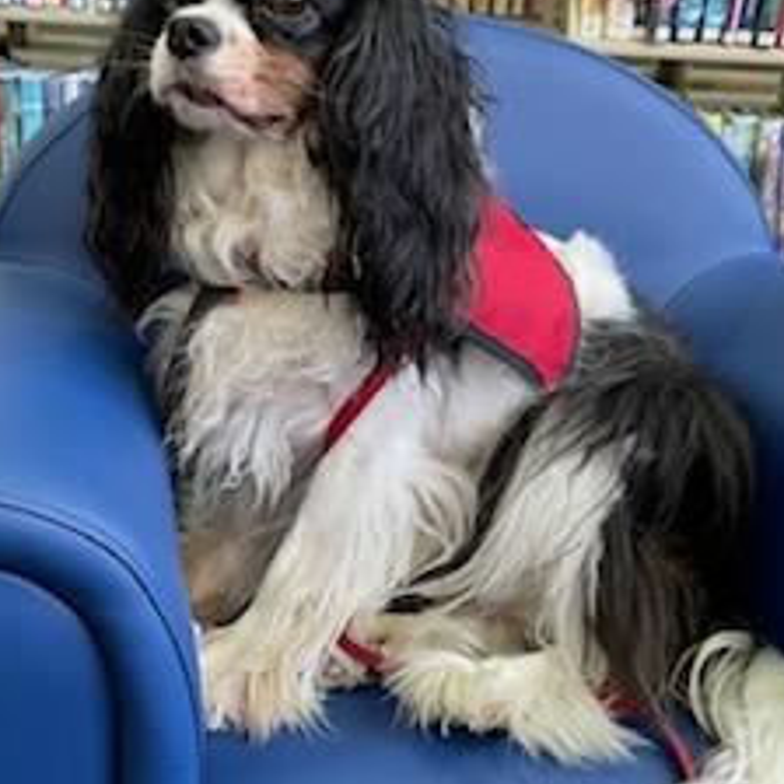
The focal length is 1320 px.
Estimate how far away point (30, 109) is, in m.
2.742
